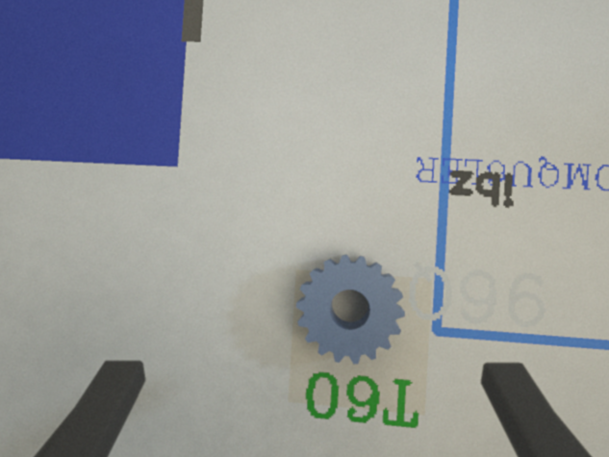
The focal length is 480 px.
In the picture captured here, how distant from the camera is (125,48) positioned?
208mm

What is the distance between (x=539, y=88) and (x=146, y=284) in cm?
17.8

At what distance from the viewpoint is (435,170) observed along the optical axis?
0.19 m

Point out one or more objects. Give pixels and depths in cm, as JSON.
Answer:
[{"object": "gear", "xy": [342, 330], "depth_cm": 17.6}]

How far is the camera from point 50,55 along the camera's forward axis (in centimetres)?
21.1

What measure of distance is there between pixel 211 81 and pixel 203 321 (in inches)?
3.99

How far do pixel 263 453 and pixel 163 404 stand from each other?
1.82 inches

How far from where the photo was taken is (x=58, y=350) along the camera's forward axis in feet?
0.68

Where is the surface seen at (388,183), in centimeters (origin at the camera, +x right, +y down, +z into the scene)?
(3.4, -1.8, 19.4)

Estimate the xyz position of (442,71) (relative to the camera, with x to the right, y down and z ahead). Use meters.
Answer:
(0.055, -0.063, 0.194)

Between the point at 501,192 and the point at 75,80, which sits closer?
the point at 501,192

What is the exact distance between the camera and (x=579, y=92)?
0.19 meters

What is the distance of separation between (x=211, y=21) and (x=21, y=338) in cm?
15.9

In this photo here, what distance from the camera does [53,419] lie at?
0.673 feet

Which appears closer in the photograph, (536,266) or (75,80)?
(536,266)

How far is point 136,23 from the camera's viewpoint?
0.21 metres

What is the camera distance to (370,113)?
0.20 meters
